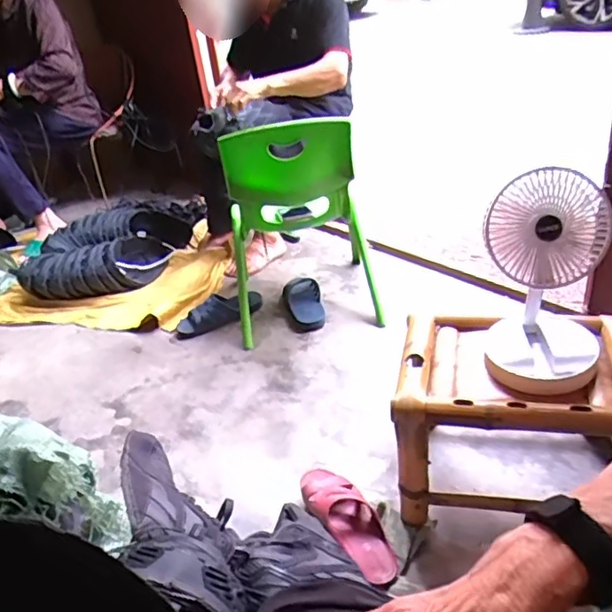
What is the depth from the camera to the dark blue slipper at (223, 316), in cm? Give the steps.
Opposite edges: (176, 330), (261, 296)
Real span parallel to the image plane: about 24.6 cm
Apparent span = sqrt((261 - 176)^2 + (330 - 296)^2) = 92 px
Focal length: about 580 px
Depth = focal length * real span / apparent span = 580 * 24.6 / 92 = 155.1 cm
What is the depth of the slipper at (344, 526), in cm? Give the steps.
Opposite edges: (308, 471), (397, 577)
Real span parallel to the image plane: about 22.7 cm
Apparent span = sqrt((397 - 308)^2 + (577 - 471)^2) = 138 px
Depth = focal length * real span / apparent span = 580 * 22.7 / 138 = 95.4 cm
